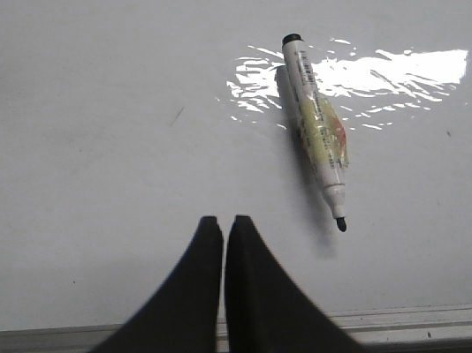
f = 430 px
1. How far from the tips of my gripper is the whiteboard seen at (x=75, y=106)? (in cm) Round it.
21
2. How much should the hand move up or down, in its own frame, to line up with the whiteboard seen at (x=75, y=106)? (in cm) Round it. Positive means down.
2
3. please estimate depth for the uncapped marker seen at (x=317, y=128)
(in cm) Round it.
26
